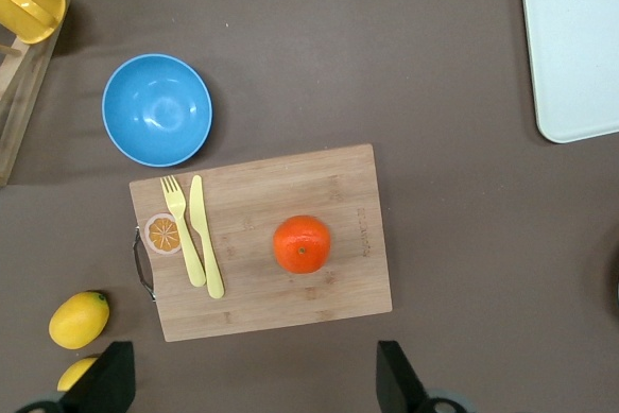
remaining gripper advance to the board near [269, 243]? No need to be exact.
Answer: In the pointing direction, the distance still to close between the jaws and the board is 396 mm.
remaining gripper advance to the orange? No need to be exact.
Answer: In the pointing direction, the distance still to close between the jaws and the orange is 338 mm.
Tell me the sideways offset of the orange relative to the end effector. No need to be exact.
Answer: For the fingers to line up with the orange, the hand should shift 33 mm to the right.
